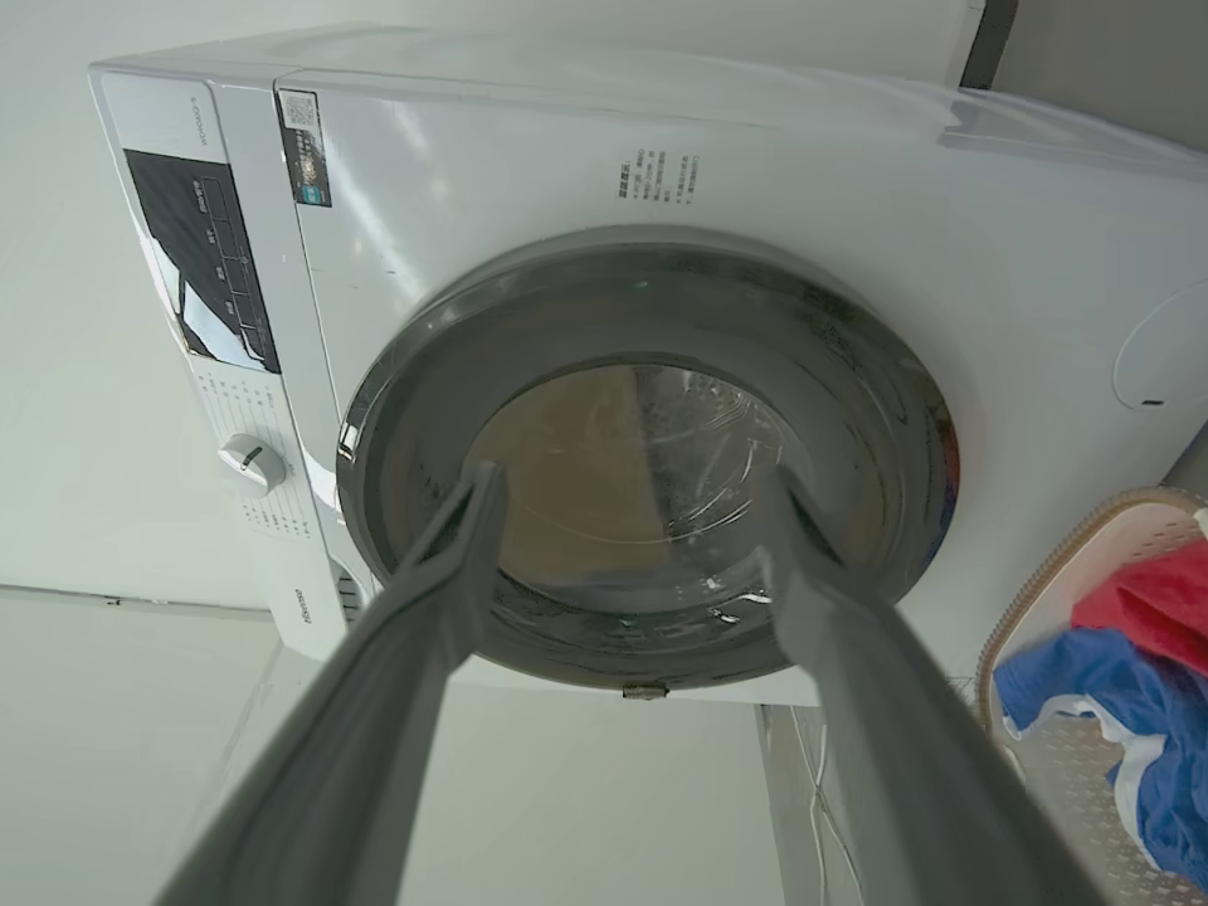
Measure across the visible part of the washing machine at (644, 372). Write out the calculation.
Real span: about 81.6 cm
Opposite edges: (171, 330), (1202, 423)
Span in the image = sqrt((1202 - 171)^2 + (423 - 330)^2) = 1035 px
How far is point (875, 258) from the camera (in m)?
0.403
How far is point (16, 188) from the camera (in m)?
0.920
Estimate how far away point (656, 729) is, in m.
1.418
